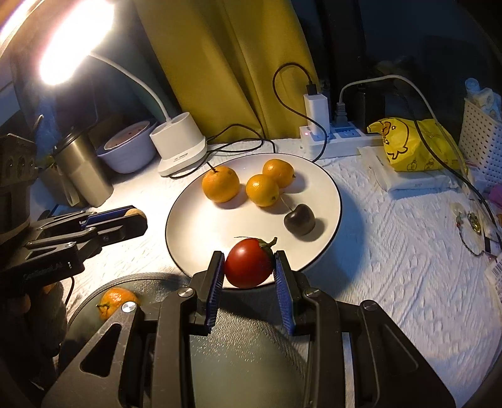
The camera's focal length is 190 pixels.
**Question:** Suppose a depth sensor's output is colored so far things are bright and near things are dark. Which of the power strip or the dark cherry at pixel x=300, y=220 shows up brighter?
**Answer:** The power strip.

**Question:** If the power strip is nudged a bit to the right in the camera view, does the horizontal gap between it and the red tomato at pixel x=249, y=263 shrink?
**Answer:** No.

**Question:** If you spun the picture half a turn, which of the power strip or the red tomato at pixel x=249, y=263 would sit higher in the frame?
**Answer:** The red tomato.

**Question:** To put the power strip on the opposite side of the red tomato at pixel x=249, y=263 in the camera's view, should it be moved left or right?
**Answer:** Left.

